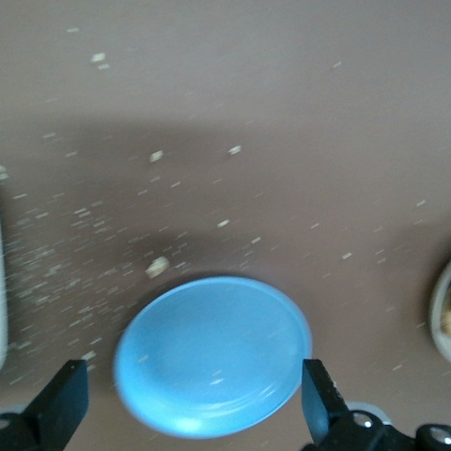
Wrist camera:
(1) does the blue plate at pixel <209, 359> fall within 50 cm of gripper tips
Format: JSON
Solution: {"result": true}
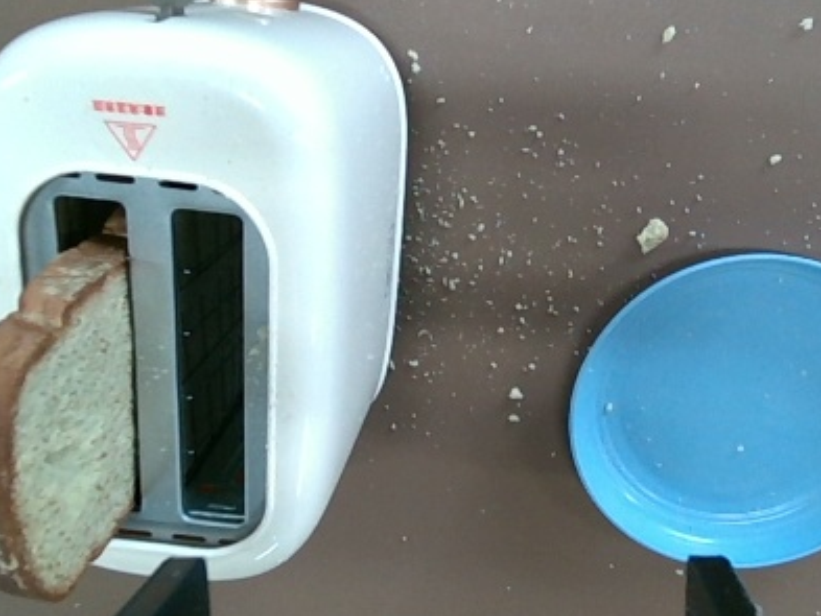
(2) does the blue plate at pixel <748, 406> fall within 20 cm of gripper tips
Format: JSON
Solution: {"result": false}
